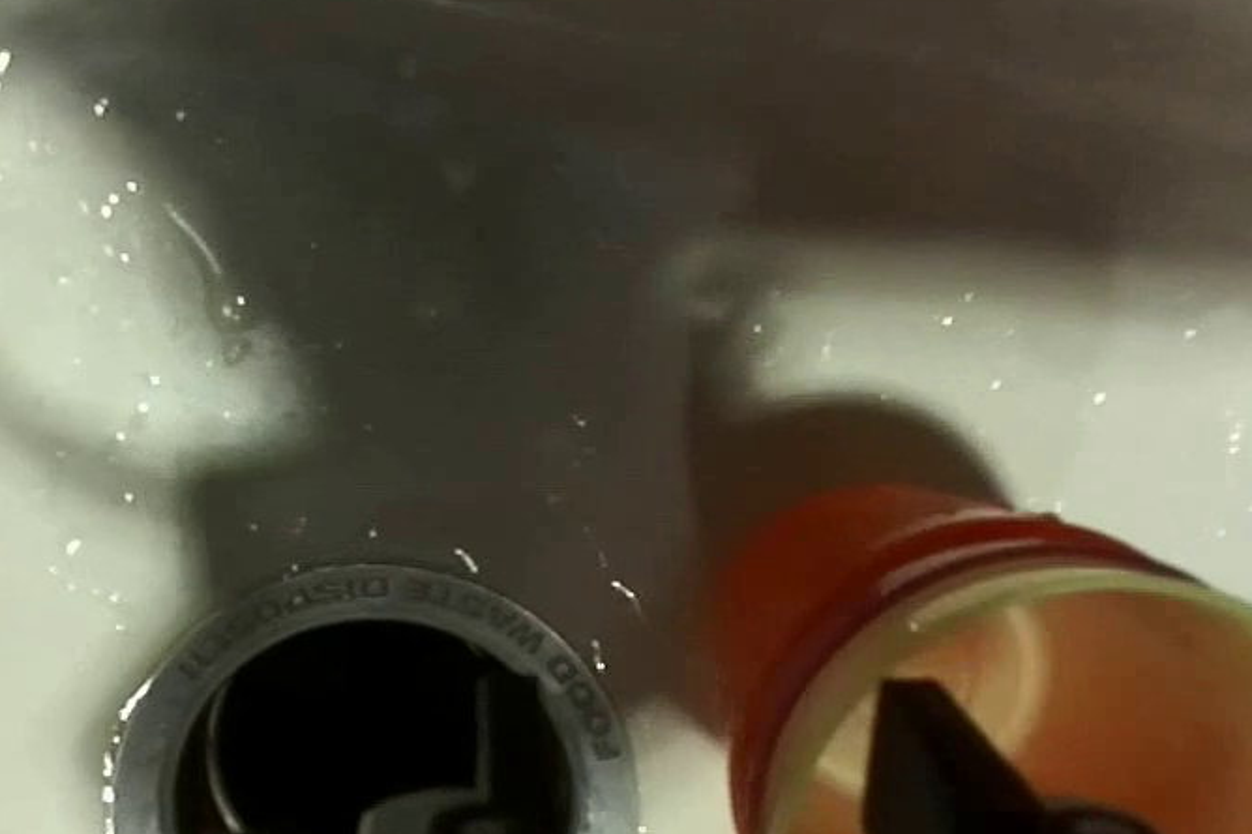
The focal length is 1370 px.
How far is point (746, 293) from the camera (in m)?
0.269
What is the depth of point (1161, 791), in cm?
21.7
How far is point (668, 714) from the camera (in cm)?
29.3
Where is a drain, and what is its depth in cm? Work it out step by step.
Position in the image: (300, 716)
Endpoints: (122, 733), (625, 735)
Size in the image = √((625 - 122)² + (735 - 733)²) = 503 px
Actual size ≈ 10.6 cm
Depth = focal length × actual size / size in the image = 1370 × 10.6 / 503 = 28.9 cm
